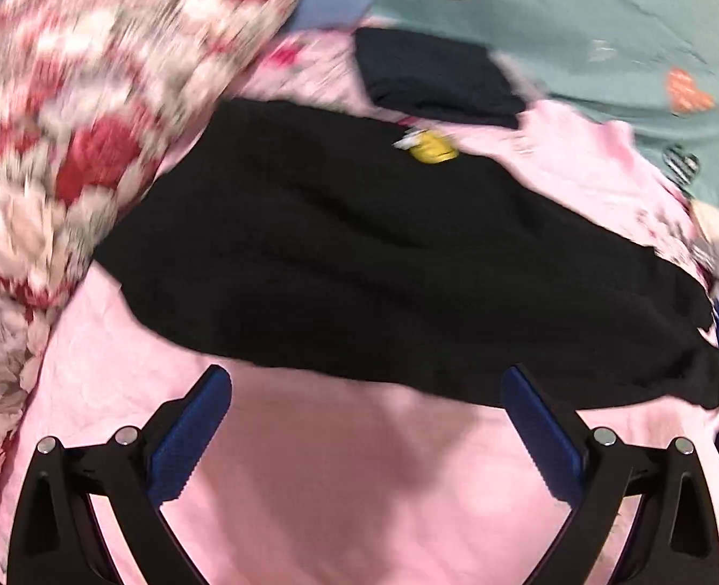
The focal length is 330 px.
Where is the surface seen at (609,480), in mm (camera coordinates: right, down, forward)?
(56, 44, 49)

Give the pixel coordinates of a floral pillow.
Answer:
(69, 119)

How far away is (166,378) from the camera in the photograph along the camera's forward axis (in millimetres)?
173

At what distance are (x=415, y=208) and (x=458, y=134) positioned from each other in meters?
0.179

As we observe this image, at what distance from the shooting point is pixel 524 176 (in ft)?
1.134

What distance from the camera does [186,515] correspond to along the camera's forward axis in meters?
0.133

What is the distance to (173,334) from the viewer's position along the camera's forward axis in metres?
0.178

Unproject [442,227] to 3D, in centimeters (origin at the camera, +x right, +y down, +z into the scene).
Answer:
(6.3, -4.9, 24.3)

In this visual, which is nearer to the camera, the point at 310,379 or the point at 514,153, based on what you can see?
the point at 310,379

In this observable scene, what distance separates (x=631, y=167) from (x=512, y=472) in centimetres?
55.7

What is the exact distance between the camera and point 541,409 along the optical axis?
8.3 cm

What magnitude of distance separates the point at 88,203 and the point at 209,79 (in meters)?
0.170

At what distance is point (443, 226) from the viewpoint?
0.244 metres

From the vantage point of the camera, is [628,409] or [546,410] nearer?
[546,410]

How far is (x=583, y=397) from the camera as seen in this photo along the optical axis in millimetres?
217

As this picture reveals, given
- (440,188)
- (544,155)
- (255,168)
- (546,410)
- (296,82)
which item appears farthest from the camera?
(544,155)

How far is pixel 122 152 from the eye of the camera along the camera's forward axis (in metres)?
0.180

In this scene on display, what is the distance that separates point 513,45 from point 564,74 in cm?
11.4
